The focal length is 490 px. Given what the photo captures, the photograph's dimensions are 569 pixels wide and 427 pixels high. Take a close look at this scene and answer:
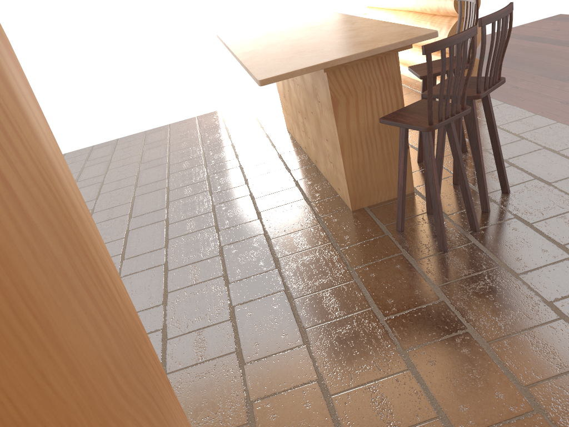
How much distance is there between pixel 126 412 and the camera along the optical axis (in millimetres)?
723

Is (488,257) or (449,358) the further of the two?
(488,257)

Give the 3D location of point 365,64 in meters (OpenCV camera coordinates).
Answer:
(0.57, -1.05, 3.46)

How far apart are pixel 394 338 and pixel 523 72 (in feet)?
15.6

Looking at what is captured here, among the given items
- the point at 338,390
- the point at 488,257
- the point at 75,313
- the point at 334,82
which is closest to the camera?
the point at 75,313

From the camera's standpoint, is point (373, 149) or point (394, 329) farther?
point (373, 149)

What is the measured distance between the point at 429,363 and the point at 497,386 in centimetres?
32

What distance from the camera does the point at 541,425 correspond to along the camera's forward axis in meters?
2.01

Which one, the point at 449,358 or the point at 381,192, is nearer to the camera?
the point at 449,358

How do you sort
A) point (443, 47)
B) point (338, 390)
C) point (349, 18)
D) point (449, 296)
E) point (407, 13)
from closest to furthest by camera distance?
point (338, 390) → point (443, 47) → point (449, 296) → point (349, 18) → point (407, 13)

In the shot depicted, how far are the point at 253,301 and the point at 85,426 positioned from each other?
2547mm

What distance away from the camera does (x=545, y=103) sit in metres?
4.98

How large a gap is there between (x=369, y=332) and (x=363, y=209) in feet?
4.64

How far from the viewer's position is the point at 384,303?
2877 millimetres

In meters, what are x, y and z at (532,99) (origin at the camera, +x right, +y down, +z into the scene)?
(2.60, -1.19, 5.16)

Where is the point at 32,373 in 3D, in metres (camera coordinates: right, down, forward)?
(-0.30, 0.19, 0.59)

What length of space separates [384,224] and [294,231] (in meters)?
0.70

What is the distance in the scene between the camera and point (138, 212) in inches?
193

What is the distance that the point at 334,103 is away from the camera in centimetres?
353

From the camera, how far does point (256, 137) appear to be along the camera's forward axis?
20.2ft

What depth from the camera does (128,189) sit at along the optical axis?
5.53 metres

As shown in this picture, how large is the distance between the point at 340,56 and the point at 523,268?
168 centimetres

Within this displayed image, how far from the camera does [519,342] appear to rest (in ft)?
7.89
